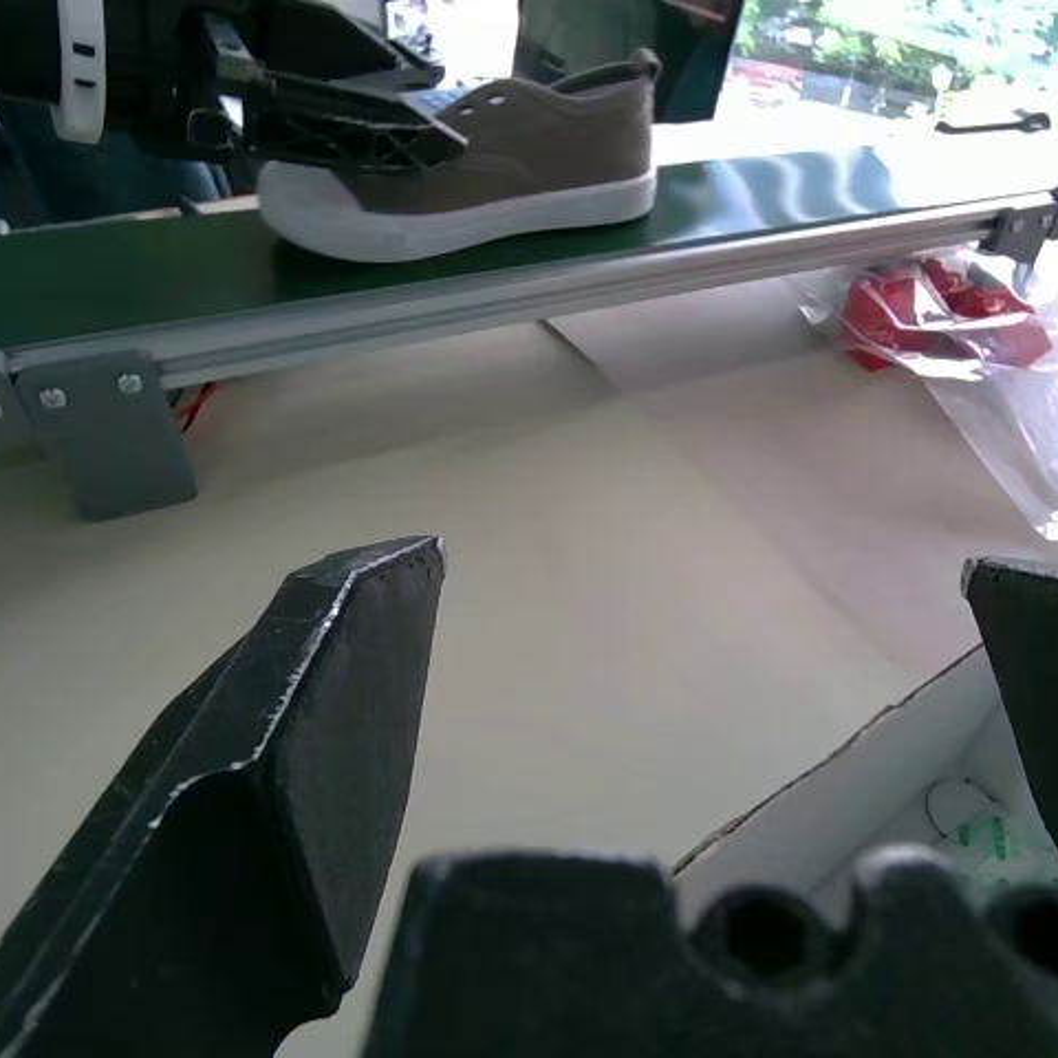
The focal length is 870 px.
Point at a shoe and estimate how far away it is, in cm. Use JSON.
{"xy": [556, 155], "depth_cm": 34.3}
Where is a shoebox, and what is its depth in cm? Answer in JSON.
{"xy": [933, 772], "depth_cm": 26.1}
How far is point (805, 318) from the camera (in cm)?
48.0
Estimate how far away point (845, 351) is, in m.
0.458
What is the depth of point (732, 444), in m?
0.390
